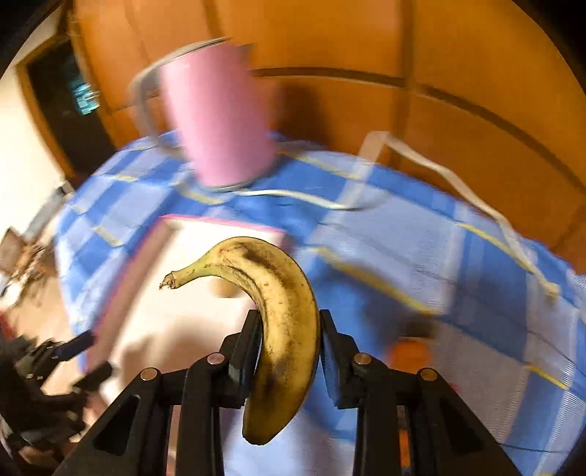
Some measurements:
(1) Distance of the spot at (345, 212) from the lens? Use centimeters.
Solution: Maybe 29.3 centimeters.
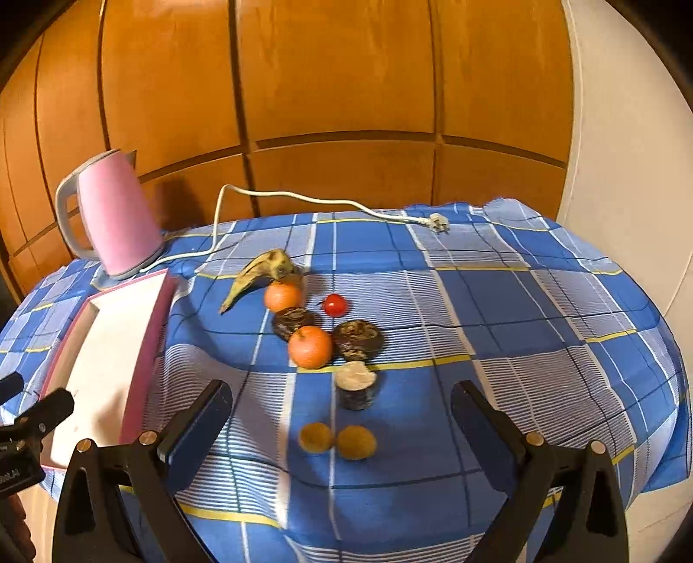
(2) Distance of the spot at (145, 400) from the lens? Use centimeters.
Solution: Maybe 19.2 centimeters.
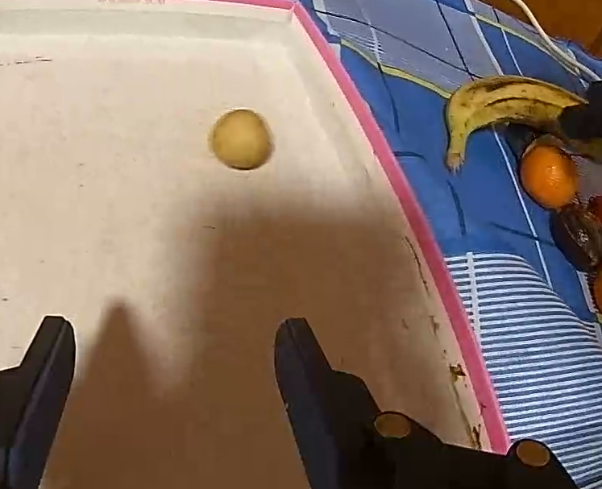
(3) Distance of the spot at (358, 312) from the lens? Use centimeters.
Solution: Maybe 18.8 centimeters.
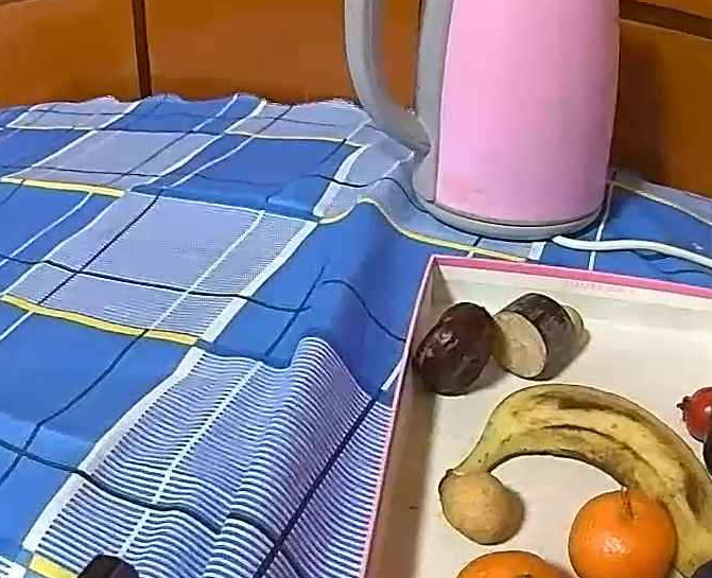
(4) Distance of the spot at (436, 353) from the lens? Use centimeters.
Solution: Maybe 28.5 centimeters.
